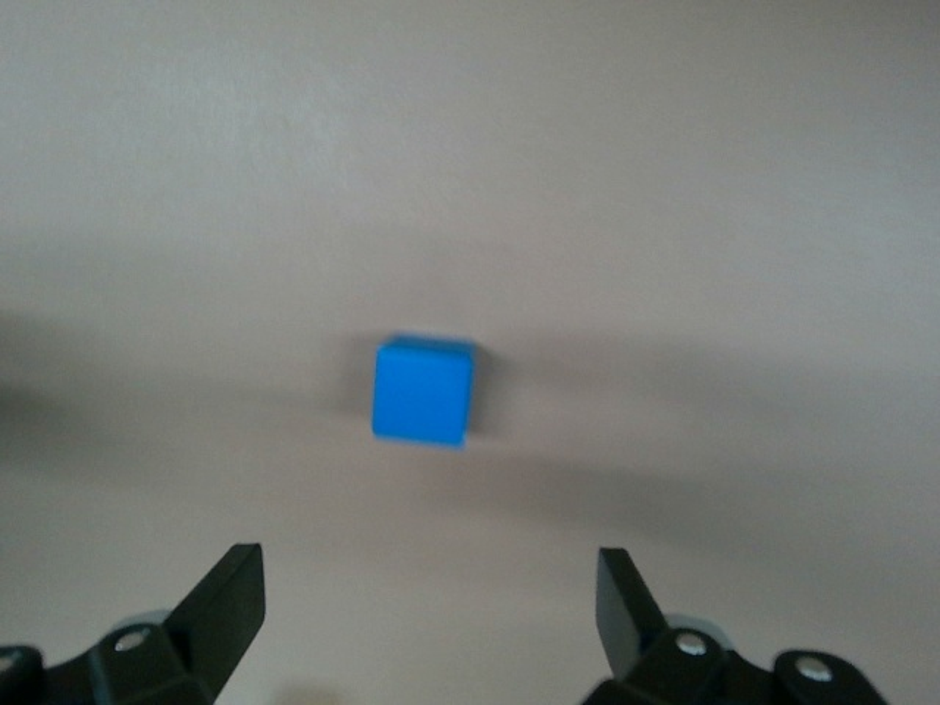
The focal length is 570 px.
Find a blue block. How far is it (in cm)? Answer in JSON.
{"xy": [423, 391], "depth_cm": 30.4}
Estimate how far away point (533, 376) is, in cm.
34.6
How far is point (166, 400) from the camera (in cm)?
35.8
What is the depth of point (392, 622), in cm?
38.5
